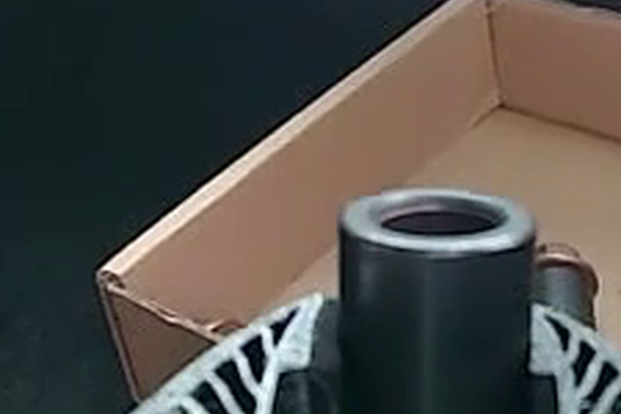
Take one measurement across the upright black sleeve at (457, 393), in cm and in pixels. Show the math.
Real size ≈ 1.8 cm
Edges: (344, 392), (529, 394)
Size in the image = √((529 − 344)² + (394 − 392)²) = 185 px
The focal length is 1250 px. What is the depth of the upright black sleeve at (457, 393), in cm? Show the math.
Distance from the camera = focal length × real size ÷ size in the image = 1250 × 1.8 ÷ 185 = 12.2 cm
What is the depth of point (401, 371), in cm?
11.9
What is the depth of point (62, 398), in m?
0.299
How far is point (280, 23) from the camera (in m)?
0.449
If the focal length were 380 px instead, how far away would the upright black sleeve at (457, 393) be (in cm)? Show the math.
Distance from the camera = focal length × real size ÷ size in the image = 380 × 1.8 ÷ 185 = 3.7 cm
